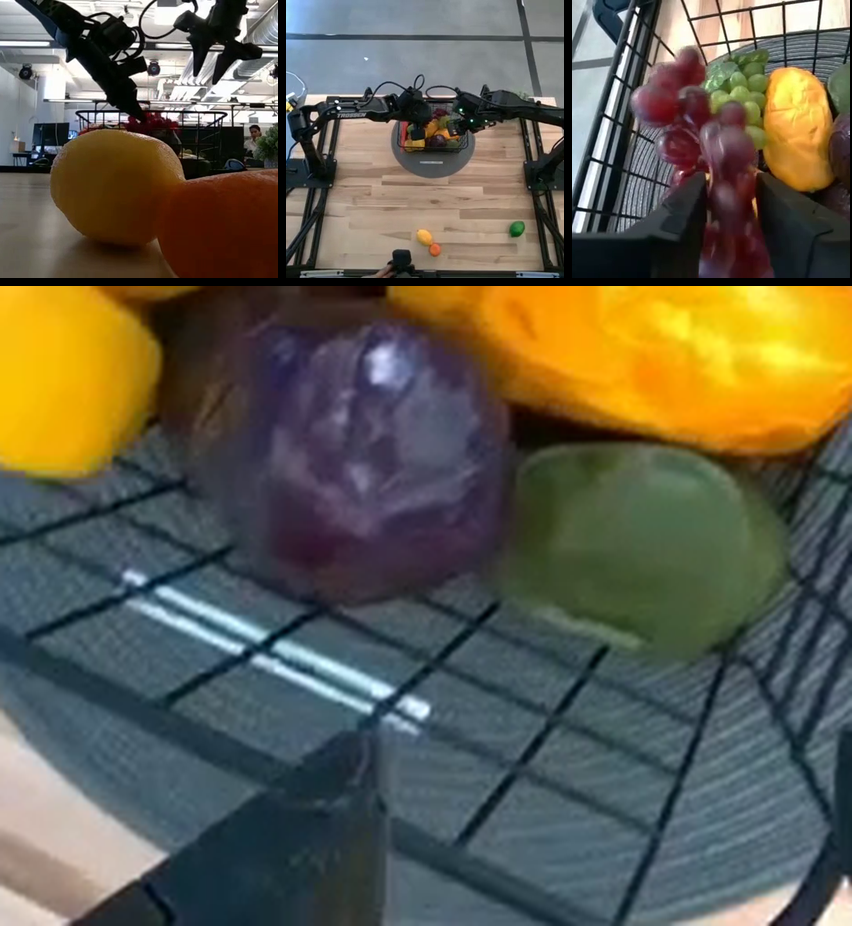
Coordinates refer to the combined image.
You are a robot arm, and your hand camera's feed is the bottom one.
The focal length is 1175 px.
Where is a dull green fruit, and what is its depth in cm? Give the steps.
Location: (641, 544)
Edge pixels: (611, 645), (676, 449)
Apparent size = √((676 − 611)² + (645 − 449)²) = 206 px
Actual size ≈ 4.7 cm
Depth = focal length × actual size / apparent size = 1175 × 4.7 / 206 = 26.8 cm
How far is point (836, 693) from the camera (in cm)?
30.2
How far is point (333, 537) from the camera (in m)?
0.23
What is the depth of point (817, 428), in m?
0.26
